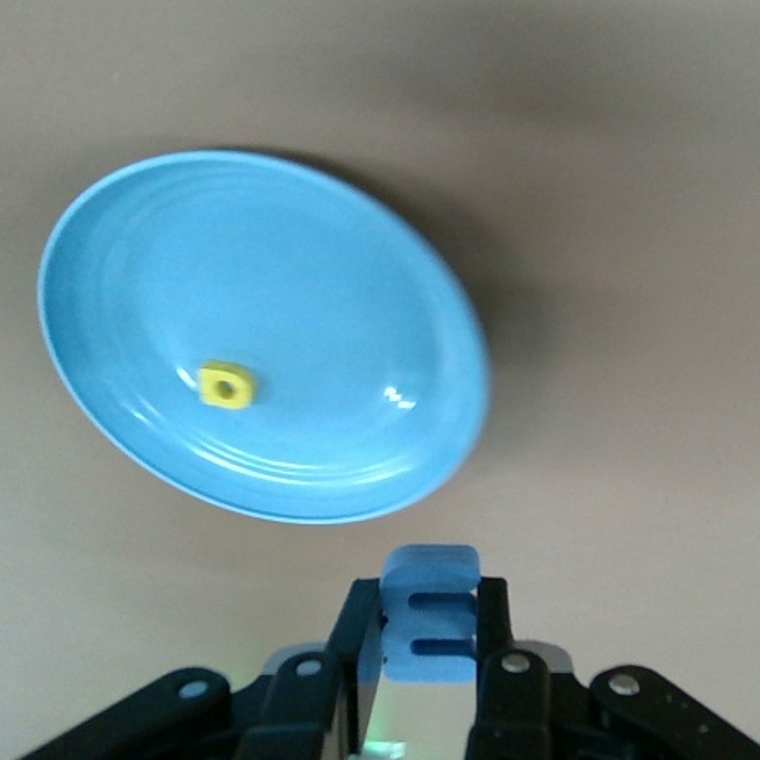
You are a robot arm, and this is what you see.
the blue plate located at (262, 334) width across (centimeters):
19.5
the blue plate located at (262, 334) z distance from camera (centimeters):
29.8
